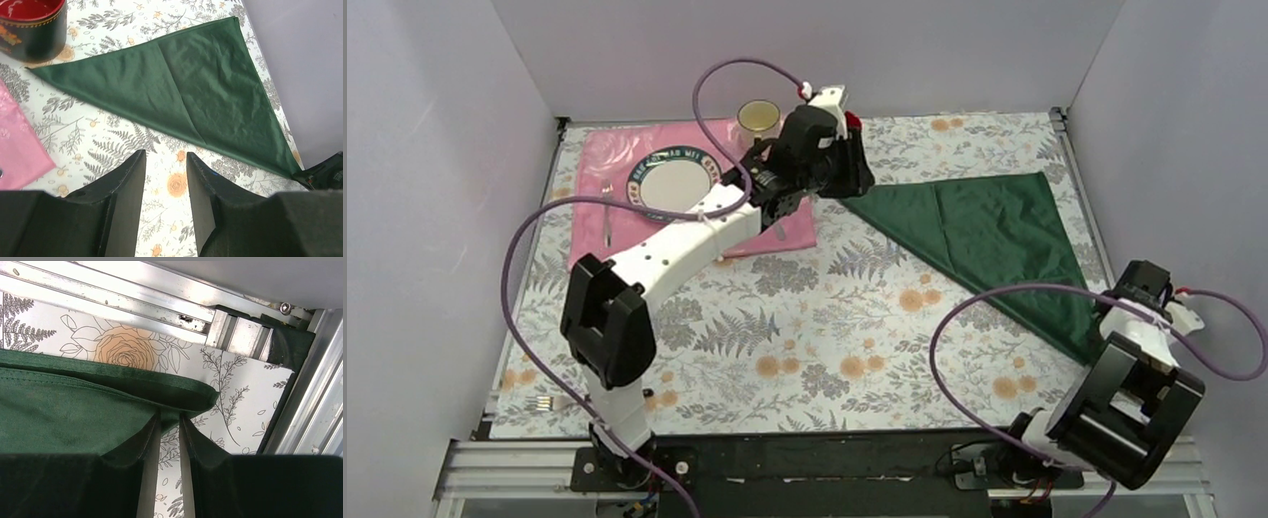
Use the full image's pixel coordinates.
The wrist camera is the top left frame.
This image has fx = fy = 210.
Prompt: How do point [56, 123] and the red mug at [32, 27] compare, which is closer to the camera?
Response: It's the red mug at [32, 27].

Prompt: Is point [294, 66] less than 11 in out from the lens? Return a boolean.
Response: false

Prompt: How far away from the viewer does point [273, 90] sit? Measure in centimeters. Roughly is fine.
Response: Approximately 55 cm.

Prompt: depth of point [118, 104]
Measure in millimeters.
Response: About 361 mm from the camera.

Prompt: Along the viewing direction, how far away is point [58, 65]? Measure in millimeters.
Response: 324 mm from the camera.

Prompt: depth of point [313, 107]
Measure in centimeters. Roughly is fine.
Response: The depth is 53 cm.

